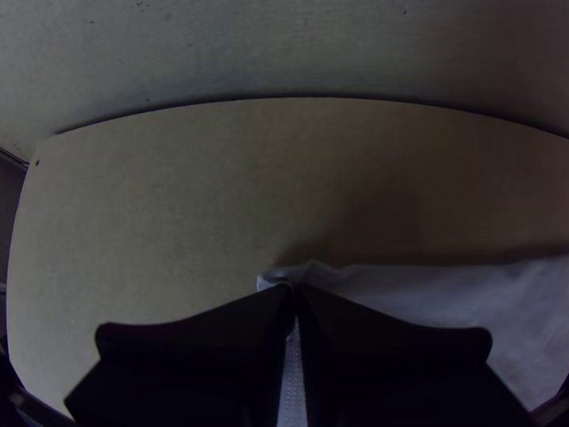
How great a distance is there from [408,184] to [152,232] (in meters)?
0.137

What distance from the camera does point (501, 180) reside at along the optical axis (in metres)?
0.119

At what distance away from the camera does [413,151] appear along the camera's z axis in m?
0.131

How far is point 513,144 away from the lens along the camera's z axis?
124mm

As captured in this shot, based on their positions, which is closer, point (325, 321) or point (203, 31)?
point (325, 321)

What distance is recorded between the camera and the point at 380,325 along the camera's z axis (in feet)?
0.178

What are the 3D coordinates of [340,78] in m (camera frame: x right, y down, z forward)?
(0.035, -0.086, 0.156)

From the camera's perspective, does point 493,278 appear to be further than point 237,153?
No

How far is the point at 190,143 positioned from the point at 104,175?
0.230ft

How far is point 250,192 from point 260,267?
0.038 m

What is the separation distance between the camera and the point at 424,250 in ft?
0.381

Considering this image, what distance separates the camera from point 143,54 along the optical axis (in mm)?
139

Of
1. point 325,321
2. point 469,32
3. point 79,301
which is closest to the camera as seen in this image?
point 325,321

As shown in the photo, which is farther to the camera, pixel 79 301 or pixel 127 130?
pixel 127 130

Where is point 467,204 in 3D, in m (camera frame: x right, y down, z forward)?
(0.095, -0.005, 0.119)

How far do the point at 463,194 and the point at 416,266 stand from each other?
0.048 meters

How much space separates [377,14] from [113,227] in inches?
7.53

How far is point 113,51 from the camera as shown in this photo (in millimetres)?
131

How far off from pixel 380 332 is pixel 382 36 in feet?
0.471

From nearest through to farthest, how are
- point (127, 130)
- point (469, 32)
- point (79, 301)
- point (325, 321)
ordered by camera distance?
point (325, 321)
point (469, 32)
point (79, 301)
point (127, 130)

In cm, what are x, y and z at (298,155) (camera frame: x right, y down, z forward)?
(0.7, -3.0, 13.9)

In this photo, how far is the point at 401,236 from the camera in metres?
0.120

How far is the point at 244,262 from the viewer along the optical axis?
126 millimetres
